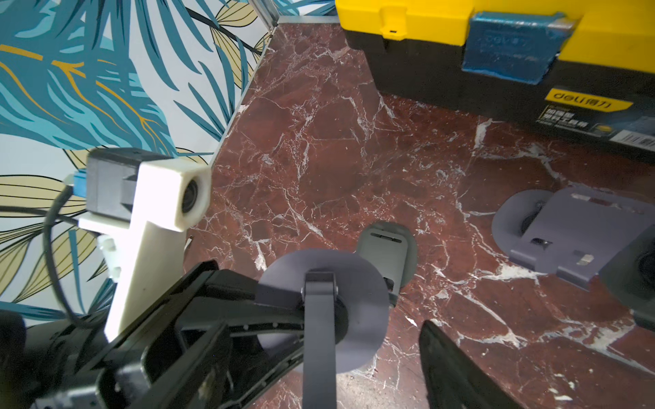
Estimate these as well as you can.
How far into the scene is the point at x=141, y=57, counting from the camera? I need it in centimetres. Roughly 41.2 centimetres.
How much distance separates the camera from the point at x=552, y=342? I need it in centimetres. It's roughly 23.5 centimetres from the lens.
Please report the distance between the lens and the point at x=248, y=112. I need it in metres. About 0.505 metres from the camera.
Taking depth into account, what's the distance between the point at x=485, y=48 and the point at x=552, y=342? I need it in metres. Around 0.278 metres.
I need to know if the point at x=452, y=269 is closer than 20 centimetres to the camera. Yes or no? no
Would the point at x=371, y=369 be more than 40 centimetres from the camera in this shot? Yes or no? no
